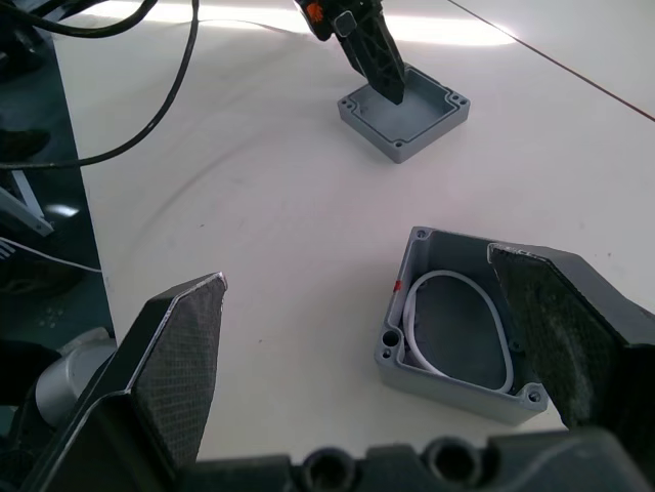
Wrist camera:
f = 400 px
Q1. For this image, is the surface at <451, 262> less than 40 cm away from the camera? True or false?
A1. True

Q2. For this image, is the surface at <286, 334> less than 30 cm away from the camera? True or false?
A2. True

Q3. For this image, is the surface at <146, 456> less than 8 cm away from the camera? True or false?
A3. True

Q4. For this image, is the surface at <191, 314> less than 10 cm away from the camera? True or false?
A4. True

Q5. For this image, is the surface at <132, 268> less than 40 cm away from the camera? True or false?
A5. True

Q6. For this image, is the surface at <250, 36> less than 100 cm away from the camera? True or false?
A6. True

